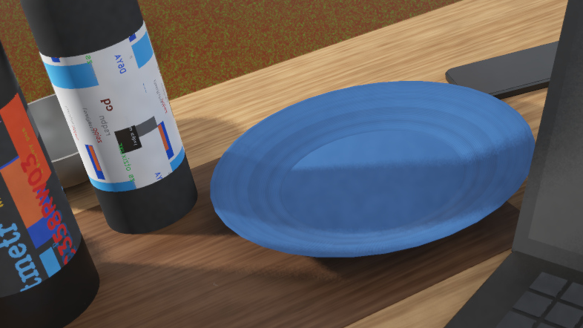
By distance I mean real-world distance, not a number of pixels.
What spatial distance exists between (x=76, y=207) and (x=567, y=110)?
0.403 meters

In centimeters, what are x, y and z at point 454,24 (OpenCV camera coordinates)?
(17.3, -14.8, 83.0)

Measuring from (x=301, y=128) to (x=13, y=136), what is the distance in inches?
10.41

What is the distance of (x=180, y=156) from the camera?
60.3 centimetres

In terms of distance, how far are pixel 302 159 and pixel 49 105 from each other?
0.276 m

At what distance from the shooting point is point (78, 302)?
53.1 cm

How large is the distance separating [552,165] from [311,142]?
23.6 cm

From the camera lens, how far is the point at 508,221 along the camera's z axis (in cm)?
52.6

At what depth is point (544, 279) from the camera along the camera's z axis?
0.455 meters

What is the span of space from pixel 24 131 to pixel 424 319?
0.267 metres

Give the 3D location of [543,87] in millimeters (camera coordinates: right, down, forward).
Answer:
(216, -65, 671)

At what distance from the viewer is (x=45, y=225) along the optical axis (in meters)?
0.499

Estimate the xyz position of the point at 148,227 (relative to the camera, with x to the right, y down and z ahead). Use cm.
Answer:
(-10.9, 4.9, 60.1)

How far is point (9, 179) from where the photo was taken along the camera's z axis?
472 mm

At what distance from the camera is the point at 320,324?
478 millimetres

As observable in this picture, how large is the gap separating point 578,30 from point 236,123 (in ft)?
1.160

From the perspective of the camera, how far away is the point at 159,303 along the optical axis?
0.527 metres

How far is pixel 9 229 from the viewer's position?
1.579 feet
